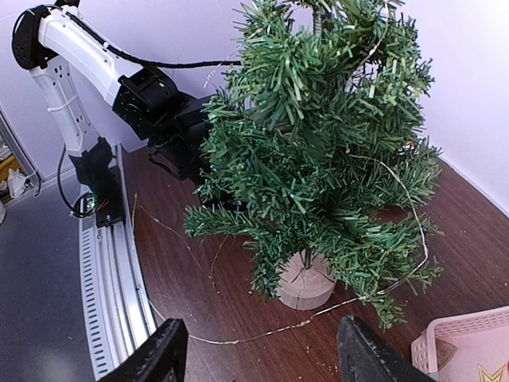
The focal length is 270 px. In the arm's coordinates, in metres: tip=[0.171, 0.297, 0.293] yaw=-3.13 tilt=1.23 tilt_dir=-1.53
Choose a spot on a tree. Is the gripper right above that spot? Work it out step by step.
Tree: at (319, 109)
Spot straight below the gripper: below the image
Offset right in the image ≈ 0.033 m
Offset up in the image ≈ 0.093 m
Image right, in the arm's axes = (cos(yaw), sin(yaw)) = (cos(-3.13), sin(-3.13)) = (-1.000, -0.012)
Image up, in the arm's axes = (-sin(yaw), cos(yaw)) = (0.012, -1.000)
Move = offset right · image right + offset up · image up = 0.033 · (-1.000, -0.012) + 0.093 · (0.012, -1.000) = (-0.032, -0.093) m
Target = tip + move = (0.171, 0.297) + (-0.032, -0.093) = (0.139, 0.204) m
Length of the move = √((-0.032)² + (-0.093)²) = 0.098 m
Lined up (within 0.02 m)? 0.098 ≥ 0.02, so no
